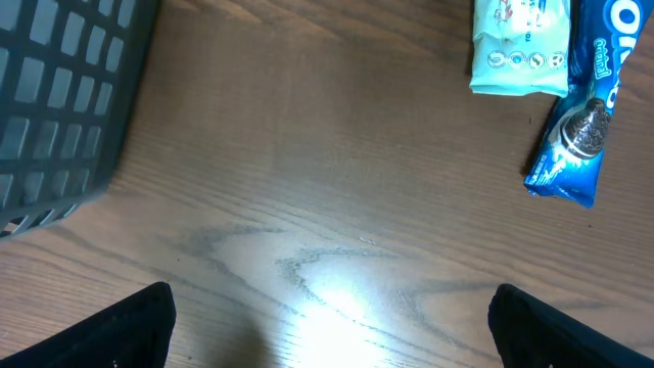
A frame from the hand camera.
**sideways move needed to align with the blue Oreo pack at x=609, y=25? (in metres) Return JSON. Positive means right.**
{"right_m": 0.209}

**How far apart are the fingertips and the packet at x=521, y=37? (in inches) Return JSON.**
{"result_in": 10.6}

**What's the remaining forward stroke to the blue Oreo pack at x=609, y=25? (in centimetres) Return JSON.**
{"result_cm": 20.1}

